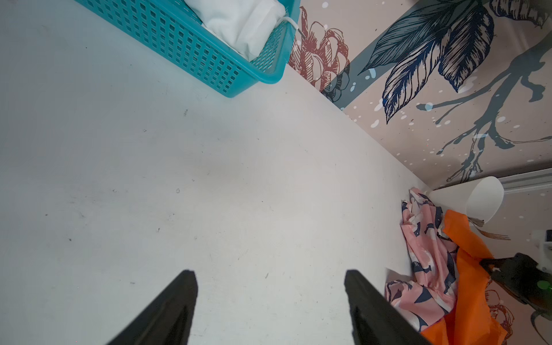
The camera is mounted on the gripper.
Q1. Gripper needs to face the white shorts at (239, 21). What's the shift across and up/down (mm)?
A1. Approximately 58 millimeters to the left and 149 millimeters up.

Q2. how far left right up down to get on the teal basket at (191, 44)
Report lengths in mm.
A2. It needs 102 millimeters to the left and 108 millimeters up.

Q3. How much approach distance remains between the fingertips and the teal basket at (191, 44) (mm)?
A3. 218 millimeters more.

